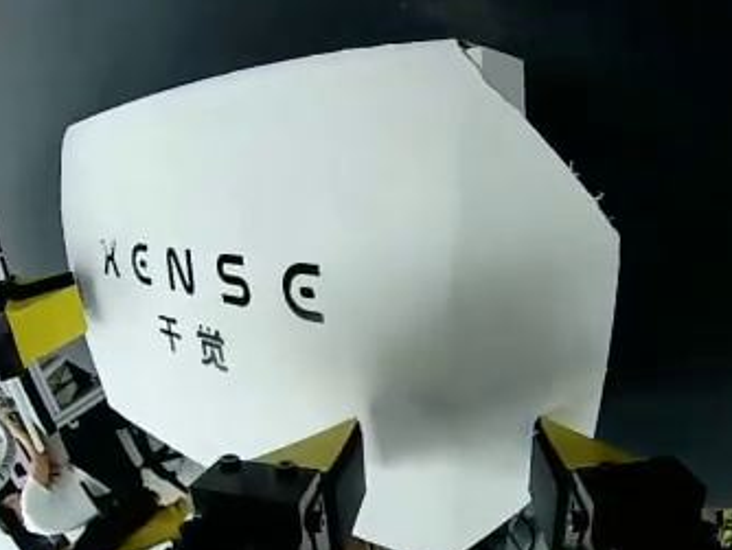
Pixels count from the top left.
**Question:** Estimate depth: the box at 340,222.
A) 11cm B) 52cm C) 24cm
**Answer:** A

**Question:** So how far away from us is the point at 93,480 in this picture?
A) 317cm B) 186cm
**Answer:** B

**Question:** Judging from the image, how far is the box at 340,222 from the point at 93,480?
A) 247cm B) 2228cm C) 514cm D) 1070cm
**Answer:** A

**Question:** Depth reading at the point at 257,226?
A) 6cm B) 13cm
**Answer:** B

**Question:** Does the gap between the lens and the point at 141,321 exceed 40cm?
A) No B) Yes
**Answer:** A

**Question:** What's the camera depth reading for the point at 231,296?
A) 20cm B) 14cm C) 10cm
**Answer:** B

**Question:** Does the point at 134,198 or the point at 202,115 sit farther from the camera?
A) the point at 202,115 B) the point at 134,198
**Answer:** B

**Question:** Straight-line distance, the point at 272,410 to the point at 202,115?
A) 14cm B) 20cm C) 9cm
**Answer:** C

